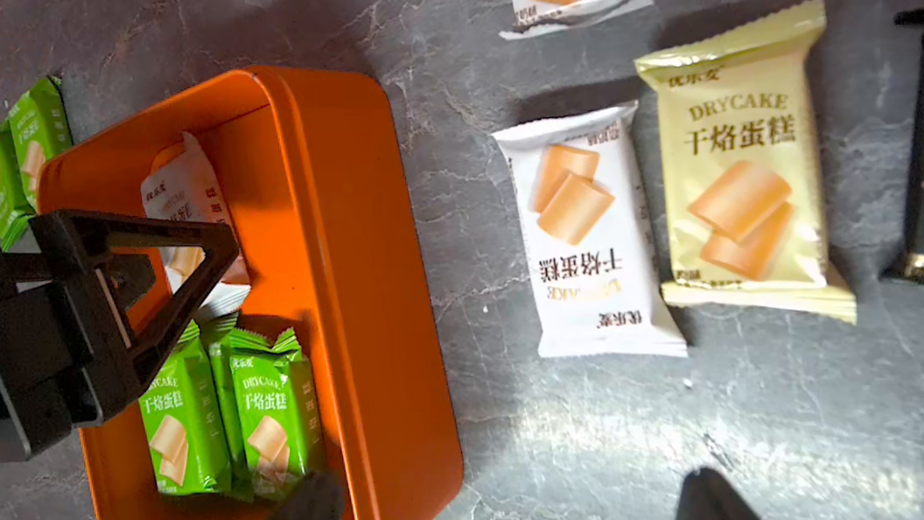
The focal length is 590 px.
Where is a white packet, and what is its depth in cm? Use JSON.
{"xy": [602, 310], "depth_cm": 20.4}
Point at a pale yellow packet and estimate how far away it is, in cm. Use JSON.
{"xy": [731, 84], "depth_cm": 17.7}
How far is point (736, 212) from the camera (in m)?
0.180
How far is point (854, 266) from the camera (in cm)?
17.9
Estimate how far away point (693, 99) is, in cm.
18.3
